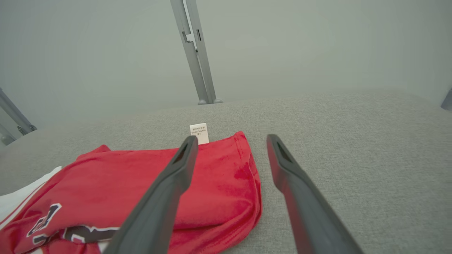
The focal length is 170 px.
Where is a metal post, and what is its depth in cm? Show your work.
Pixel: (195, 64)
Edge pixels: (185, 54), (205, 48)
Apparent span = sqrt((205 - 185)^2 + (54 - 48)^2) = 21 px
Actual span ≈ 7.9 cm
Depth = focal length * actual span / apparent span = 170 * 7.9 / 21 = 64.0 cm
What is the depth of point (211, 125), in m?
0.33
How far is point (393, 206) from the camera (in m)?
0.17
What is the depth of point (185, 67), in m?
0.67
